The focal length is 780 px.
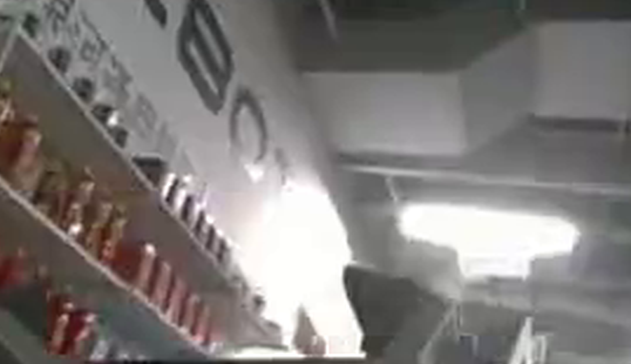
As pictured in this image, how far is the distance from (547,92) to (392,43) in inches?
46.83

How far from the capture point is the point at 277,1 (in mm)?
4620

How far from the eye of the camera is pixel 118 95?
2.925 metres

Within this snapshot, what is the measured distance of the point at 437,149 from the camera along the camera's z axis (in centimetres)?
573.1

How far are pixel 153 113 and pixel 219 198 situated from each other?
904 mm

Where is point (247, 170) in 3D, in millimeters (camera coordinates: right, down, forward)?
(-394, -69, 4394)

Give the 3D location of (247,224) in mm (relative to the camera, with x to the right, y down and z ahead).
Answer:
(-400, 235, 4469)

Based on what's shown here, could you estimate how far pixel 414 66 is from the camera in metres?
5.015

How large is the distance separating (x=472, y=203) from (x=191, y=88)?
3755 millimetres

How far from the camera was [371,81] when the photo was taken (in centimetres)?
513.5

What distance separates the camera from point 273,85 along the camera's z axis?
4.711m

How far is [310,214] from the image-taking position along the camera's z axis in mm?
5732

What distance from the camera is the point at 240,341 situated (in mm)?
3928

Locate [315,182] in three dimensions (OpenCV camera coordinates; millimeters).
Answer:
(-24, -8, 5794)

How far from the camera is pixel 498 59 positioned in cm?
504.5

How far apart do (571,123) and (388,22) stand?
1774 mm
